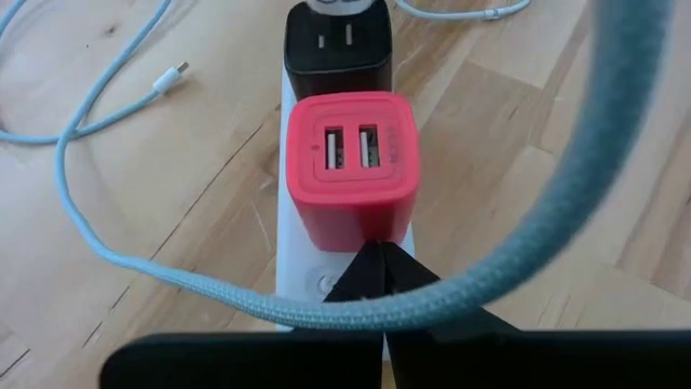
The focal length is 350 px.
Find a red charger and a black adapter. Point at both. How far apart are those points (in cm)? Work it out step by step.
Red charger: pixel (353, 147), depth: about 8.5 cm
Black adapter: pixel (339, 47), depth: about 10.3 cm
Offset across the image: about 3.2 cm
Depth offset = 10.3 - 8.5 = 1.8 cm
Distance = sqrt(offset across the image^2 + depth offset^2) = sqrt(3.2^2 + 1.8^2) = 3.7 cm
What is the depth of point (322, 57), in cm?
10.2
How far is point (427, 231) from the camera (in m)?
0.15
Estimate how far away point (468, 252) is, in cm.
15.0
